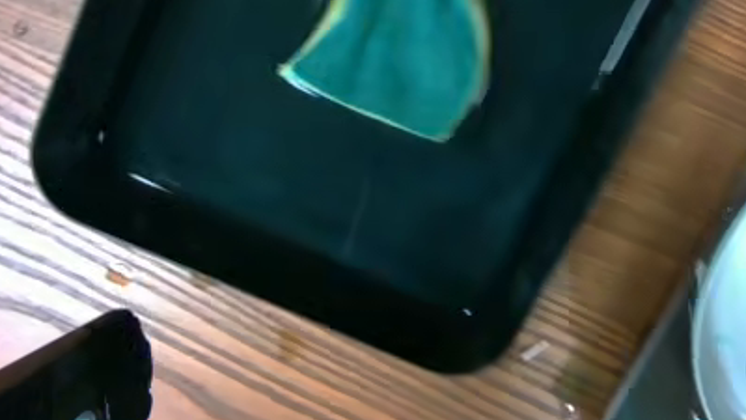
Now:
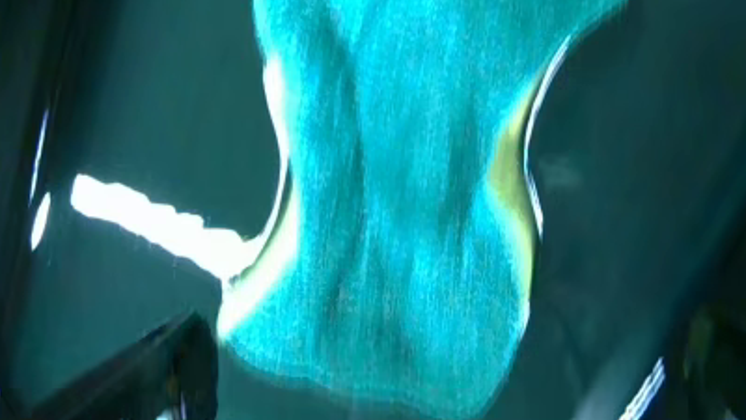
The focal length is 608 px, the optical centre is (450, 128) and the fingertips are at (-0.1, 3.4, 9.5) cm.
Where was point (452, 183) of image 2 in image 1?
out of view
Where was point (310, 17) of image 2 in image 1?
out of view
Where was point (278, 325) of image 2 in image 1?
[328, 55]
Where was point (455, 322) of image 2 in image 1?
[438, 65]
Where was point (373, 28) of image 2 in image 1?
out of view
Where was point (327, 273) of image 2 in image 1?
[360, 29]
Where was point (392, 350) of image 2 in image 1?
[394, 83]
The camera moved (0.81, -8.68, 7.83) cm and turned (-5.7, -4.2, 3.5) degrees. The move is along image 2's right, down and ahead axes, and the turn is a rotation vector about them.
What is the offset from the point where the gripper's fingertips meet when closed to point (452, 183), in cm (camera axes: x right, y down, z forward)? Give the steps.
Same point in image 1: out of view, so can't triangulate
Depth ≈ 12.5 cm
Right of the camera = (x - centre x) × depth / focal length = (452 - 450) × 12.5 / 608 = 0.0 cm
Down from the camera = (y - centre y) × depth / focal length = (183 - 128) × 12.5 / 608 = 1.1 cm
Offset = (right, down, depth) - fingertips = (0.0, 1.1, 12.5) - (-0.1, 3.4, 9.5) = (0.1, -2.3, 3.0) cm
If I closed now, would that point be between the fingertips? no
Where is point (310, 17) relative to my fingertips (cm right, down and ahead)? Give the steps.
Same point in image 1: out of view, so can't triangulate
Depth ≈ 11.6 cm
Right of the camera = (x - centre x) × depth / focal length = (310 - 450) × 11.6 / 608 = -2.7 cm
Down from the camera = (y - centre y) × depth / focal length = (17 - 128) × 11.6 / 608 = -2.1 cm
Offset = (right, down, depth) - fingertips = (-2.7, -2.1, 11.6) - (-0.1, 3.4, 9.5) = (-2.6, -5.5, 2.1) cm
If I closed now, would that point be between the fingertips? no
